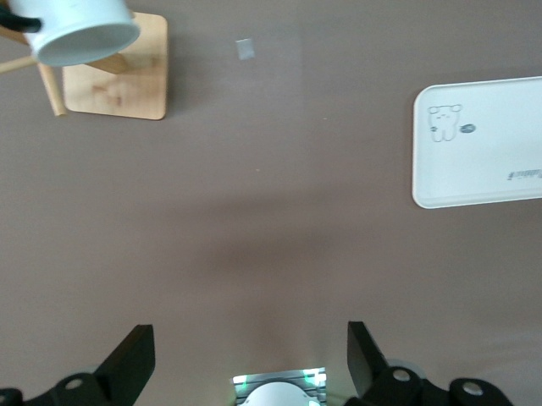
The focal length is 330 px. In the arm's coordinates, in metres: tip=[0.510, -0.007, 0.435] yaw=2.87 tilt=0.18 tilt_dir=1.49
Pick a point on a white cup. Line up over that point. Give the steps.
White cup: pixel (81, 31)
Spot straight below the gripper: (258, 176)
Offset right in the image: about -0.155 m
Offset up in the image: about 0.184 m
Image right, in the arm's axes = (cos(yaw), sin(yaw)) = (cos(2.87), sin(2.87)) = (-0.963, 0.268)
Image up, in the arm's axes = (-sin(yaw), cos(yaw)) = (-0.268, -0.963)
Move = offset right * image right + offset up * image up = -0.155 * (-0.963, 0.268) + 0.184 * (-0.268, -0.963) = (0.100, -0.219) m
Goal = tip + move = (0.510, -0.007) + (0.100, -0.219) = (0.610, -0.226) m
Length of the move = sqrt(0.100^2 + (-0.219)^2) = 0.241 m
Already lined up (within 0.02 m)? 0.241 >= 0.02, so no
